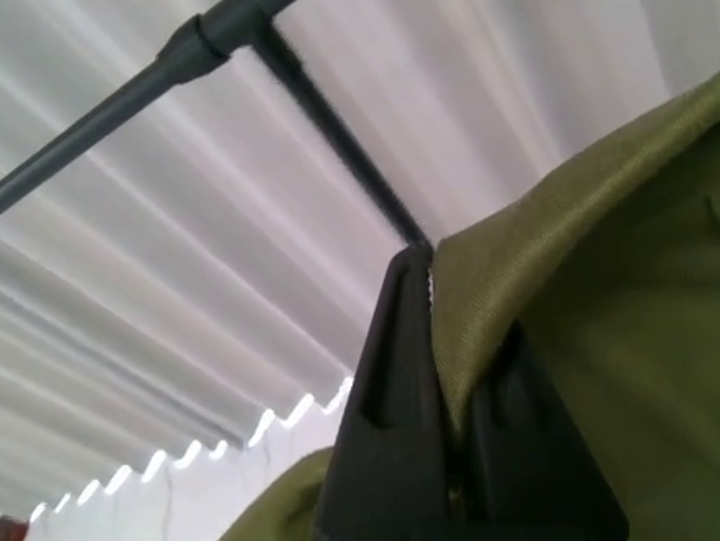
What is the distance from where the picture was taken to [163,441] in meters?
1.884

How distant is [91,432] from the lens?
1.844 metres

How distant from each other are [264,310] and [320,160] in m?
0.486

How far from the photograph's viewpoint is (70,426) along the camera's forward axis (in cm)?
181.1

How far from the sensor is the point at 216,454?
1884 millimetres

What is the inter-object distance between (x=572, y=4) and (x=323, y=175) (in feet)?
1.908

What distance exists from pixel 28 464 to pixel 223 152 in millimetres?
1573

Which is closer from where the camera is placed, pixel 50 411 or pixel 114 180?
pixel 114 180

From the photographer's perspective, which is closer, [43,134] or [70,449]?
[43,134]

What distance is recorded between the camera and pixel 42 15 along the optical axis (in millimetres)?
966

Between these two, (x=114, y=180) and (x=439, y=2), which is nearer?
(x=439, y=2)

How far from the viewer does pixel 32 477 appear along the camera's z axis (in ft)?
6.741

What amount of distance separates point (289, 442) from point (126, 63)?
46.73 inches

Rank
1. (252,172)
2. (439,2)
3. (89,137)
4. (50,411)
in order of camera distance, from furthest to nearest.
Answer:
1. (50,411)
2. (252,172)
3. (439,2)
4. (89,137)

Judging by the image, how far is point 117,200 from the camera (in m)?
1.207

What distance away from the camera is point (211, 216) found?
124.3 centimetres

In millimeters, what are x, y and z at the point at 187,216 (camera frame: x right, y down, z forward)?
(-392, -122, 1240)

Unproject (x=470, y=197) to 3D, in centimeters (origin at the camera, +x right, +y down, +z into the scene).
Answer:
(25.4, -16.8, 121.4)

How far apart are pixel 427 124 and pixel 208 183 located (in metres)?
0.491

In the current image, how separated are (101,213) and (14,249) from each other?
0.867 feet

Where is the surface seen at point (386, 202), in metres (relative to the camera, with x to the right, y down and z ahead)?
(0.025, -0.062, 0.488)

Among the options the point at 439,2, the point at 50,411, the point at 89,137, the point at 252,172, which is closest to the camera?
the point at 89,137

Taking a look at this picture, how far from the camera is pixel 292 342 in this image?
1.527 m
